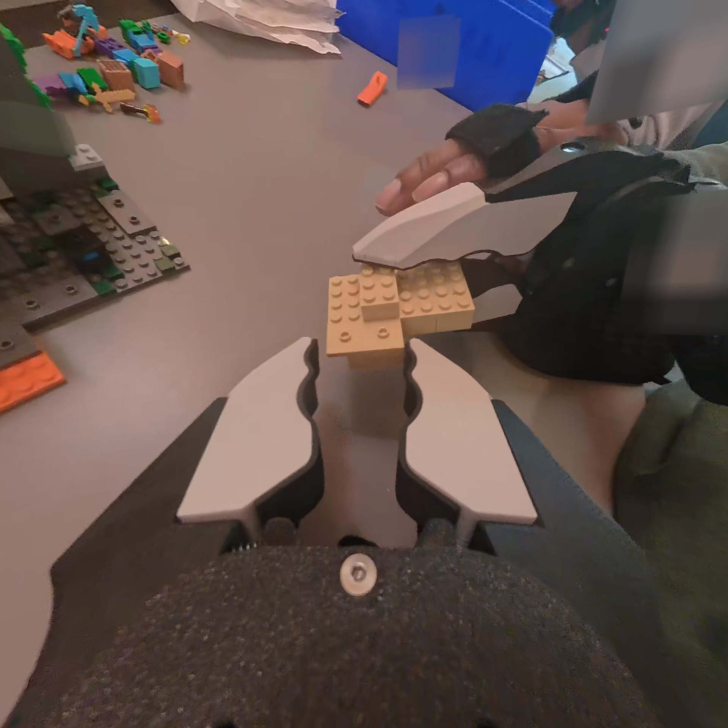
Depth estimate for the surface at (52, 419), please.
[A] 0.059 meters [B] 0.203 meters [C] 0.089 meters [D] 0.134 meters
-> [D] 0.134 meters
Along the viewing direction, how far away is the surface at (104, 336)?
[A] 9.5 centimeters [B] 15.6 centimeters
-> [B] 15.6 centimeters
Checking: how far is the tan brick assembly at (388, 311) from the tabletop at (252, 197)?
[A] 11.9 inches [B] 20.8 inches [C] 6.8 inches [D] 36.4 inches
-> [C] 6.8 inches
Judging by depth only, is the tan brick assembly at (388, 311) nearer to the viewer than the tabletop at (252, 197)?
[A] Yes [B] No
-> [A] Yes
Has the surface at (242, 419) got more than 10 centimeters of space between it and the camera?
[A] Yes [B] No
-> [B] No
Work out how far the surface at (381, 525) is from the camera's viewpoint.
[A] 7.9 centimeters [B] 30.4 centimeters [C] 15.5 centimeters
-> [C] 15.5 centimeters
